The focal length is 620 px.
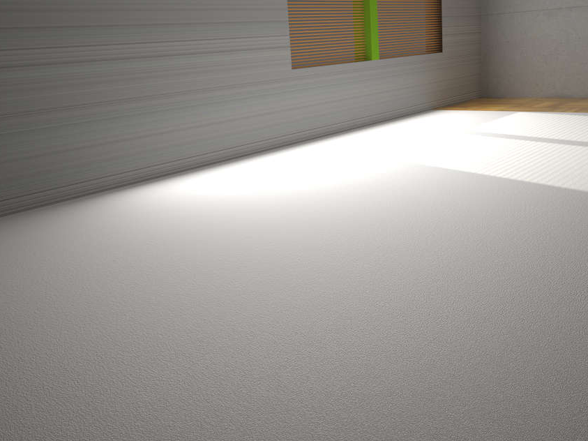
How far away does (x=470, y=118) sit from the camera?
636 cm

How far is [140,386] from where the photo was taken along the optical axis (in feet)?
5.62

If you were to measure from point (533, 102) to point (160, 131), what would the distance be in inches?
195

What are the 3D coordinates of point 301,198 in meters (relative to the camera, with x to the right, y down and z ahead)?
(0.04, -0.13, 3.60)

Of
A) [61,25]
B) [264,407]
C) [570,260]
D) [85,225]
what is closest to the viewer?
[264,407]

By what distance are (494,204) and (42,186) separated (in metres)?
2.67

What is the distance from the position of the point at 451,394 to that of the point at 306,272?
97 cm

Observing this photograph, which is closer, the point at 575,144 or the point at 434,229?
the point at 434,229

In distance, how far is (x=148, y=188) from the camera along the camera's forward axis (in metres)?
4.14

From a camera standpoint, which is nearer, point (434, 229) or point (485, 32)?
point (434, 229)

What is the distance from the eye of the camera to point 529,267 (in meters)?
2.34

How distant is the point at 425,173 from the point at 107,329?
8.30 feet

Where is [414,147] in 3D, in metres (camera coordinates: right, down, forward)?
(0.98, -0.59, 4.96)

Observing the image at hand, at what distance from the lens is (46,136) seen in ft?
12.4

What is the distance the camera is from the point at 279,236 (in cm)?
292

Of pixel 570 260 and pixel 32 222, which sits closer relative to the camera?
pixel 570 260

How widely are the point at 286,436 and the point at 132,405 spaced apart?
1.42 feet

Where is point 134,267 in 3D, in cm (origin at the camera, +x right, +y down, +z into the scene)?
(-68, 20, 264)

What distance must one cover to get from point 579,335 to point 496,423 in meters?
0.53

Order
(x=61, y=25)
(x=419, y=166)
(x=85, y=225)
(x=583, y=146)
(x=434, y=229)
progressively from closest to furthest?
1. (x=434, y=229)
2. (x=85, y=225)
3. (x=61, y=25)
4. (x=419, y=166)
5. (x=583, y=146)

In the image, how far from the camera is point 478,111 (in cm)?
686

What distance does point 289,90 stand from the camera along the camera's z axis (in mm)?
5405

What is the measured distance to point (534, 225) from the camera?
283cm
